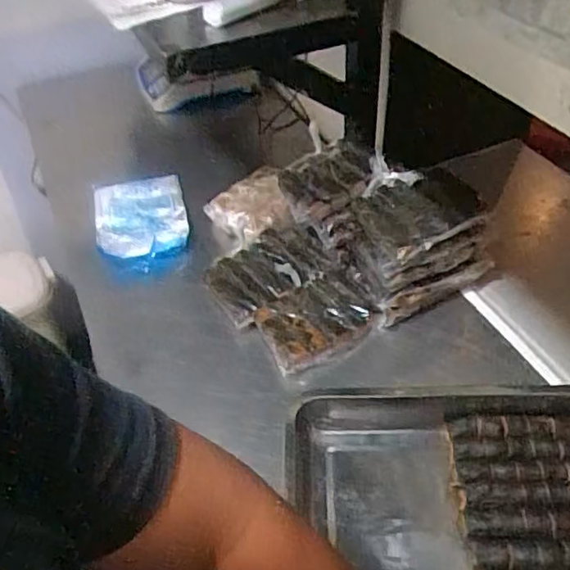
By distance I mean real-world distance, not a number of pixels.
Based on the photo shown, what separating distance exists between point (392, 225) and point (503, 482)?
302 millimetres

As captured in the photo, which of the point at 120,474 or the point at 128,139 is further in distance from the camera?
the point at 128,139

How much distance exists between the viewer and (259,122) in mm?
1172

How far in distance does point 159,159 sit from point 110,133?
0.413 feet

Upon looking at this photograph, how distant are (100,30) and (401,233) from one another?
858mm

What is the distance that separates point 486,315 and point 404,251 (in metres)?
0.186

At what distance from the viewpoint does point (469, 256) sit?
0.784 metres

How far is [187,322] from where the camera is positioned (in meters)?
0.816

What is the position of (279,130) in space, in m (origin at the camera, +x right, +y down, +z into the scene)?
(-0.010, -0.302, 1.178)

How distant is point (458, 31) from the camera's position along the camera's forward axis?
76.3 cm

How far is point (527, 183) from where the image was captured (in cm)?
99.2

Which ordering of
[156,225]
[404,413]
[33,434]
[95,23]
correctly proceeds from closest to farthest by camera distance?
[33,434] → [404,413] → [156,225] → [95,23]

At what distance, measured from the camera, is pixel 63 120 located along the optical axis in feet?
4.302

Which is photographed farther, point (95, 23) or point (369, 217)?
point (95, 23)

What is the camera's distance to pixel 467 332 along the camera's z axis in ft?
2.570

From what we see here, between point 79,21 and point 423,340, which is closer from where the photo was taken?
point 423,340

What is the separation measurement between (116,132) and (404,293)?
33.05 inches

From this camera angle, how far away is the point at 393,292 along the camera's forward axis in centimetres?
74.5

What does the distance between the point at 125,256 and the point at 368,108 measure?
1.445ft

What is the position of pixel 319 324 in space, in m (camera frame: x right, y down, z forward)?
(0.044, 0.050, 0.764)

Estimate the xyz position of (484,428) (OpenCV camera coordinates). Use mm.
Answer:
(212, 153, 641)

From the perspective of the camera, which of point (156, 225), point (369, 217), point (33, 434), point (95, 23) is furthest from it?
point (95, 23)

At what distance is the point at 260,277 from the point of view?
2.711 feet
